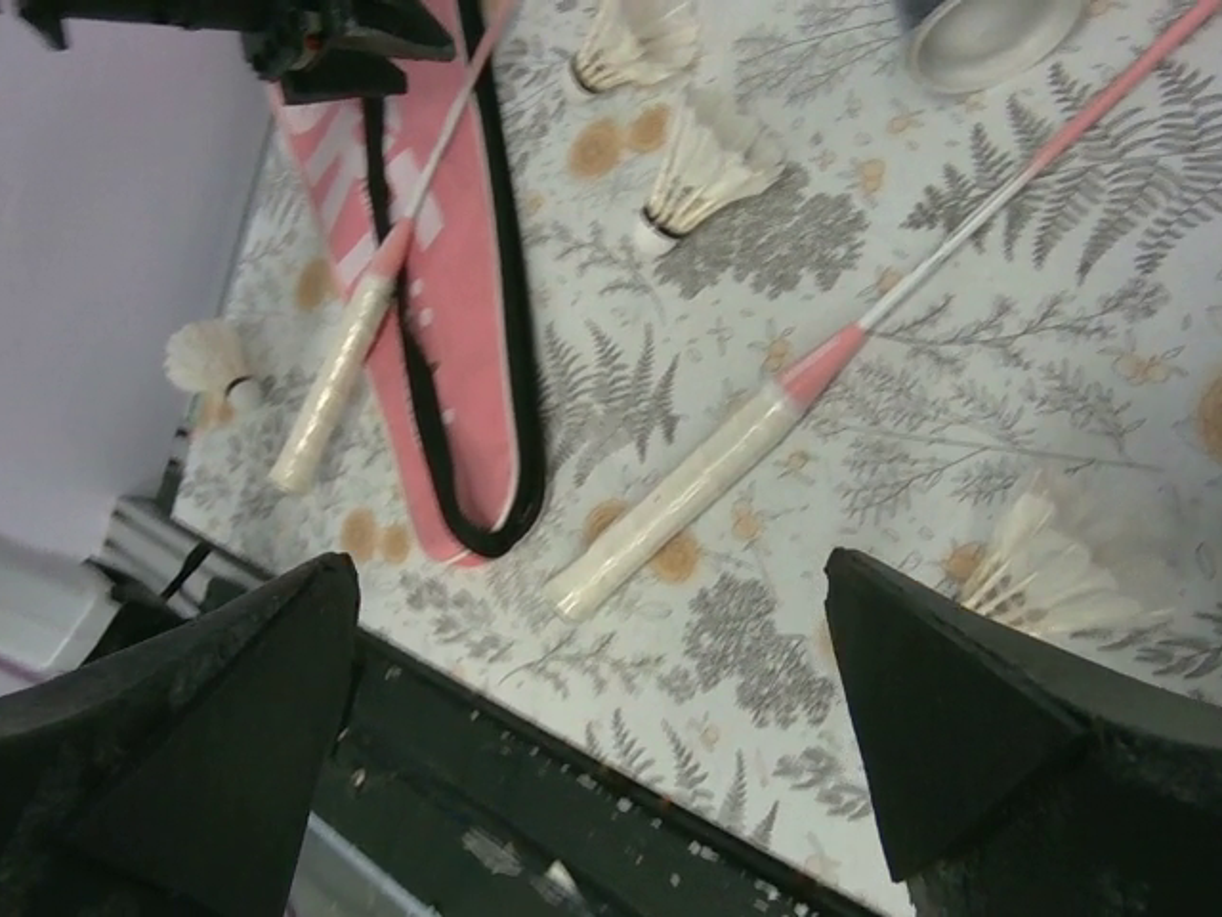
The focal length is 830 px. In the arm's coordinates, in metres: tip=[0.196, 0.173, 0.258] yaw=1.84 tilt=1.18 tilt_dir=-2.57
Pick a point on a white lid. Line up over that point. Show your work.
White lid: at (982, 39)
Where the gripper would land: (948, 605)
Offset right in the picture: about 0.040 m
Offset up in the picture: about 0.249 m
Picture right, in the arm's axes = (cos(yaw), sin(yaw)) = (cos(1.84), sin(1.84)) = (-0.266, 0.964)
Picture up, in the arm's axes = (-sin(yaw), cos(yaw)) = (-0.964, -0.266)
Move = offset right * picture right + offset up * picture up = 0.040 * (-0.266, 0.964) + 0.249 * (-0.964, -0.266) = (-0.251, -0.028) m
Target = tip + move = (0.196, 0.173) + (-0.251, -0.028) = (-0.055, 0.145) m
Length of the move = sqrt((-0.251)^2 + (-0.028)^2) = 0.253 m
Lined up to begin with (within 0.02 m)? 0.253 >= 0.02, so no
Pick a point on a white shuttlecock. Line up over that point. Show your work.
White shuttlecock: at (638, 48)
Where the gripper would land: (948, 605)
Offset right in the picture: about -0.126 m
Offset up in the picture: about 0.306 m
Picture right, in the arm's axes = (cos(yaw), sin(yaw)) = (cos(1.84), sin(1.84)) = (-0.266, 0.964)
Picture up, in the arm's axes = (-sin(yaw), cos(yaw)) = (-0.964, -0.266)
Move = offset right * picture right + offset up * picture up = -0.126 * (-0.266, 0.964) + 0.306 * (-0.964, -0.266) = (-0.261, -0.203) m
Target = tip + move = (0.196, 0.173) + (-0.261, -0.203) = (-0.065, -0.030) m
Length of the move = sqrt((-0.261)^2 + (-0.203)^2) = 0.331 m
Lined up to begin with (within 0.02 m)? 0.331 >= 0.02, so no
